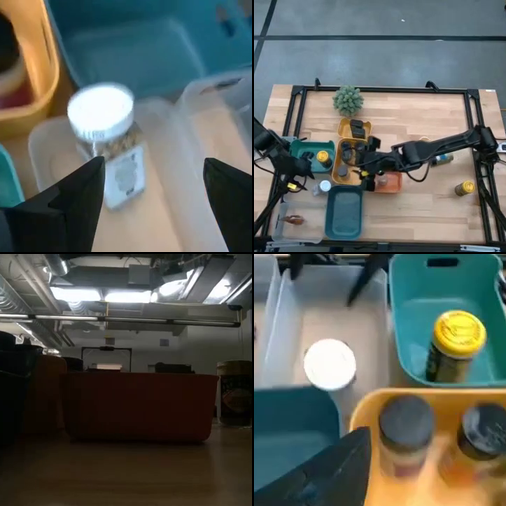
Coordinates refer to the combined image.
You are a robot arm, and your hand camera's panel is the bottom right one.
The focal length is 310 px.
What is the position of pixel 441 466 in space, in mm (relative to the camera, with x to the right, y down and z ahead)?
(66, 92, 327)

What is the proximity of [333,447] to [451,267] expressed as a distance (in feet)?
1.27

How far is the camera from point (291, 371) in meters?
0.39

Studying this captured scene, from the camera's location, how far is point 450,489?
1.066 ft

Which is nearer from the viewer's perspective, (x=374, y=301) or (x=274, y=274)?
(x=274, y=274)

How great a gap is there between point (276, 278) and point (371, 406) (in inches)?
7.89

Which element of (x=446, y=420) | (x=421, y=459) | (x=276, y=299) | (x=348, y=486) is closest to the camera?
(x=348, y=486)

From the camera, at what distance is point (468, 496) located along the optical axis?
319 millimetres

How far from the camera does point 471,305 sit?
0.45m

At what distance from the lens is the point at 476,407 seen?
0.26 metres

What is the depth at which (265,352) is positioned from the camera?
0.33m

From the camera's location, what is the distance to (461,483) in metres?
0.31

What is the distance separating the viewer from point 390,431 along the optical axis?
24.2 cm

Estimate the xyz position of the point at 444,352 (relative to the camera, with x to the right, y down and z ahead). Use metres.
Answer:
(0.062, -0.026, 0.296)

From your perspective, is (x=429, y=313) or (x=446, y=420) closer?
(x=446, y=420)

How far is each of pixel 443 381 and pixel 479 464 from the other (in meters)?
0.11

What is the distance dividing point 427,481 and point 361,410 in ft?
0.37
